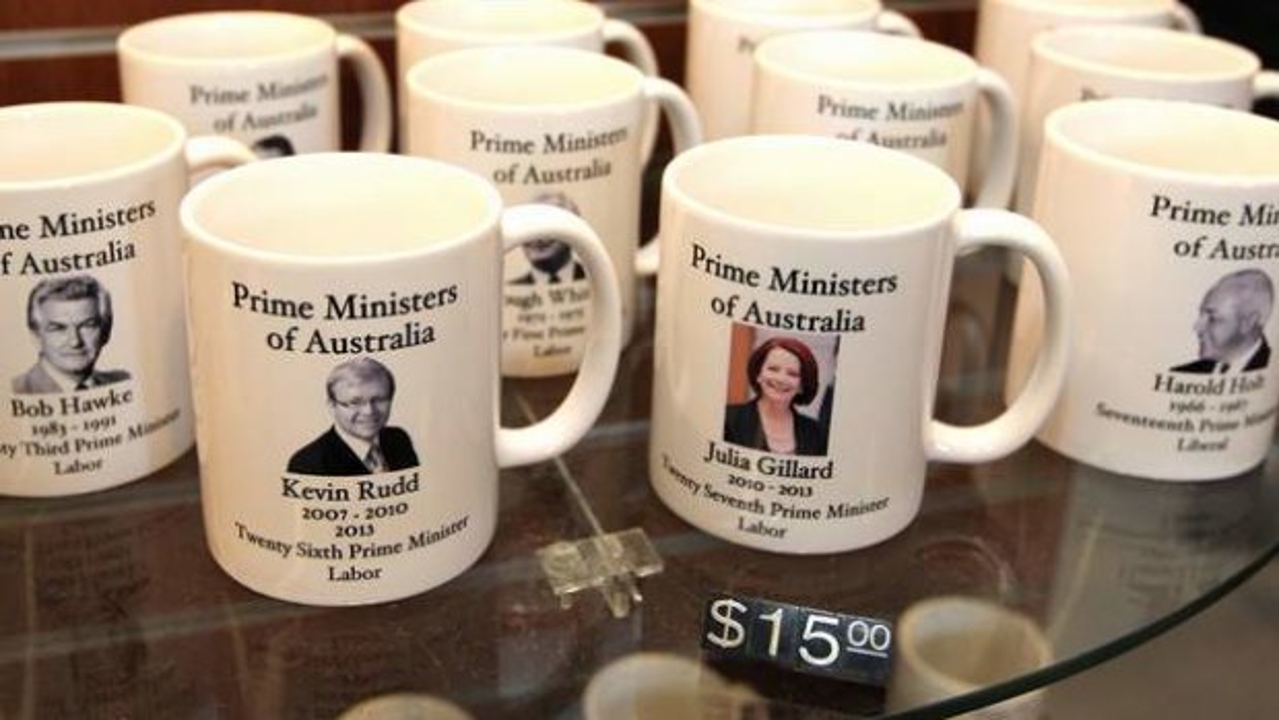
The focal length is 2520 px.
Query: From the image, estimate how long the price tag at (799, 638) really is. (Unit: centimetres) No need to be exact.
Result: 5
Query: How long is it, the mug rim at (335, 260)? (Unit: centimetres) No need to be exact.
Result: 8
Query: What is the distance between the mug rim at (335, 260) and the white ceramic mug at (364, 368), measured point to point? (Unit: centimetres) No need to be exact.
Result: 3
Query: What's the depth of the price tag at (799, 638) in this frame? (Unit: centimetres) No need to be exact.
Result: 64
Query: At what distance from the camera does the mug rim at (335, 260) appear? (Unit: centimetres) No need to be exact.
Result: 61
